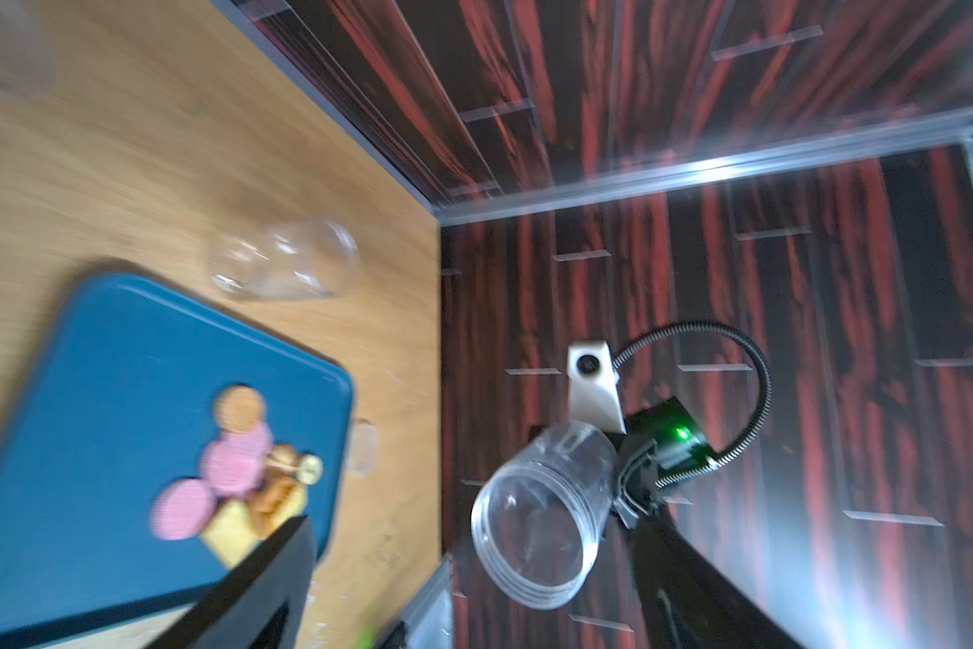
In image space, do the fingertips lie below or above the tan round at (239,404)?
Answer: Below.
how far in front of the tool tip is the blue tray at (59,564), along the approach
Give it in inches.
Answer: ~3.2 in.
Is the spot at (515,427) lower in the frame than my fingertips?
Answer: No.
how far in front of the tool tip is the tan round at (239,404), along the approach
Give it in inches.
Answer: ~8.5 in.
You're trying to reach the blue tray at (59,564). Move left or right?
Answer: Left.
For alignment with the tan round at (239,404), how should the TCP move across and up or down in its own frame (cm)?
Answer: Left: 21.7 cm / down: 12.9 cm.
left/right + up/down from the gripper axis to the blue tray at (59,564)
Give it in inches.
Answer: Left: 10.2 in / down: 5.6 in.
